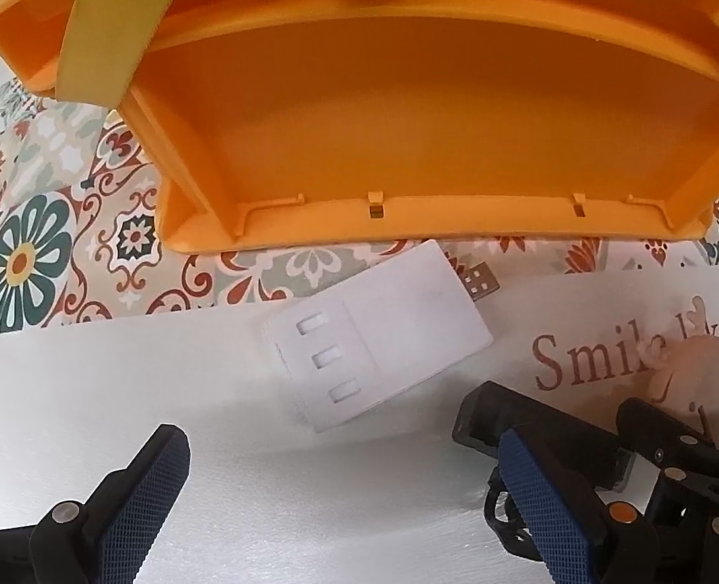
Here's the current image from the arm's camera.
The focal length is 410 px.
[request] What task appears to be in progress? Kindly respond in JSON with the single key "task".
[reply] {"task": "approaching a white USB device on a table, possibly to pick it up"}
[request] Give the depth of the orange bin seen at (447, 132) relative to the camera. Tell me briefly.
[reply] The camera is 5.1 inches from the orange bin seen at (447, 132).
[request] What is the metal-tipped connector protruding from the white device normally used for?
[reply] It is normally used to plug the device into a USB port for data or power.
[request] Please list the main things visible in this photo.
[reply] Orange plastic container, white USB device, black object, patterned surface, gripper fingers
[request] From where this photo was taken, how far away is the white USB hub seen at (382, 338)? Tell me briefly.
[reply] Its depth is about 5.9 inches.
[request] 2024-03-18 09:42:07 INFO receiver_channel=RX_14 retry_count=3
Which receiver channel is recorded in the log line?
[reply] The recorded receiver channel is RX_14.
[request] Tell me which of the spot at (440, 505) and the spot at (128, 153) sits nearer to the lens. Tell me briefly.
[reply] The spot at (440, 505) is nearer.
